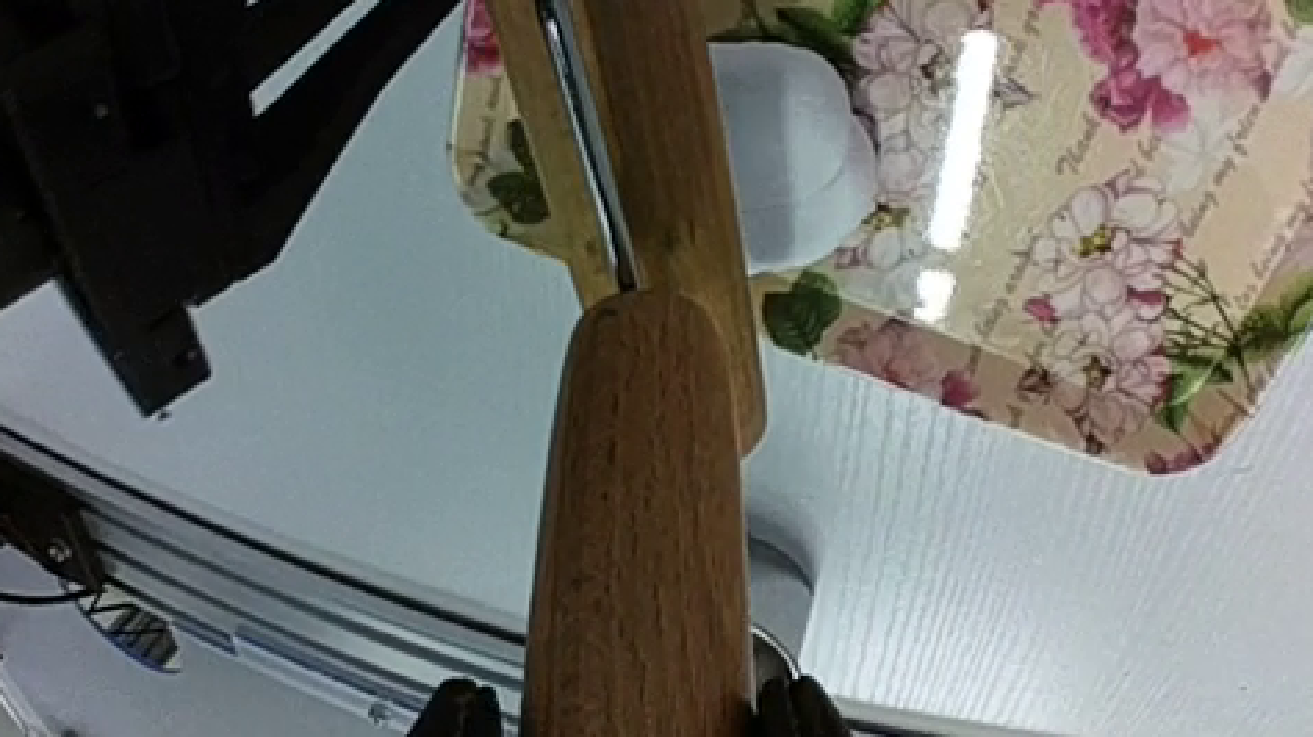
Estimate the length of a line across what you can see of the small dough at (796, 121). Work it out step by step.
Physical size ≈ 4.8 cm
Endpoints: (783, 44), (819, 257)
Size in pixels = sqrt((819 - 783)^2 + (257 - 44)^2) = 216 px
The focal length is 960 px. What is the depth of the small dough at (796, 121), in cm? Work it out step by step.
Distance = focal length * physical size / size in pixels = 960 * 4.8 / 216 = 21.3 cm
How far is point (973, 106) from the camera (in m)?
0.204
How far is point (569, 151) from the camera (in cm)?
13.3
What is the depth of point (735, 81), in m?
0.204
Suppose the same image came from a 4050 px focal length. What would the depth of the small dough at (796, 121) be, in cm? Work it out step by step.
Distance = focal length * physical size / size in pixels = 4050 * 4.8 / 216 = 90.0 cm
